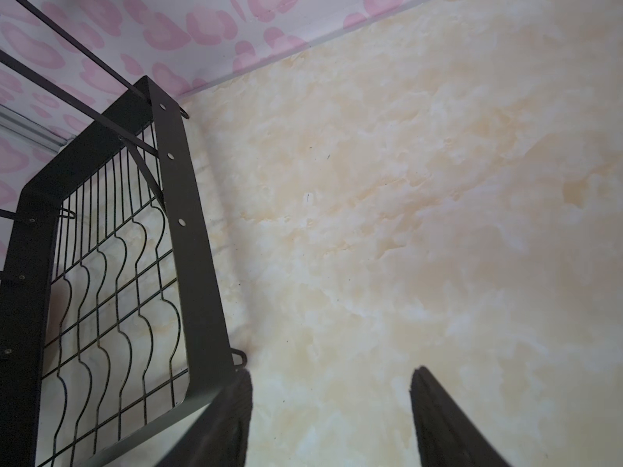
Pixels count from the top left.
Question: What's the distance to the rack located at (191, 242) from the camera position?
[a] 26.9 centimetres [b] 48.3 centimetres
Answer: [a] 26.9 centimetres

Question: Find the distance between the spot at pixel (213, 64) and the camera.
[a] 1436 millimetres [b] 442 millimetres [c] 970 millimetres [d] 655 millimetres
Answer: [b] 442 millimetres

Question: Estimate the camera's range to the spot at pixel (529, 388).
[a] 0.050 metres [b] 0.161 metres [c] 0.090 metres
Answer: [b] 0.161 metres

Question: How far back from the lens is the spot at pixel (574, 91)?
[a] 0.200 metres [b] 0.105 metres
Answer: [a] 0.200 metres

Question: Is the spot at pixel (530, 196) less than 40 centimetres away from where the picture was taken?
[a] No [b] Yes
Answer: [b] Yes

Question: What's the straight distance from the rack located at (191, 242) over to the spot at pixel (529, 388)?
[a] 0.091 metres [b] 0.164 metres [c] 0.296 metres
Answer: [c] 0.296 metres

